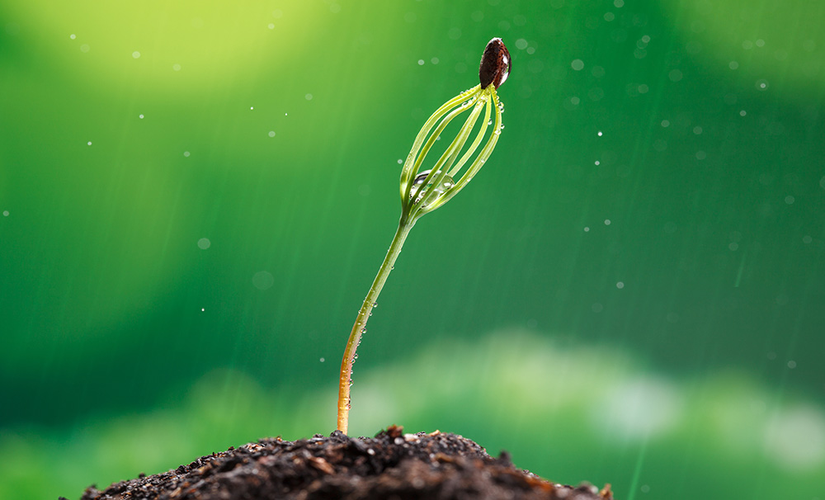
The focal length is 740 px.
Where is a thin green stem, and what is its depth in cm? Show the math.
Position in the image: (363, 320)
Edges: (338, 429), (403, 218)
Span in the image = √((403 - 338)² + (429 - 218)²) = 221 px
Actual span ≈ 3.1 cm
Depth = focal length · actual span / span in the image = 740 · 3.1 / 221 = 10.4 cm
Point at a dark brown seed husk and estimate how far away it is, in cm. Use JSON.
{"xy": [494, 63], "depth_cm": 10.1}
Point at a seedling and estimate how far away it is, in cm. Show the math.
Position in the image: (434, 183)
Edges: (338, 427), (503, 44)
Span in the image = √((503 - 338)² + (427 - 44)²) = 417 px
Actual span ≈ 5.9 cm
Depth = focal length · actual span / span in the image = 740 · 5.9 / 417 = 10.5 cm
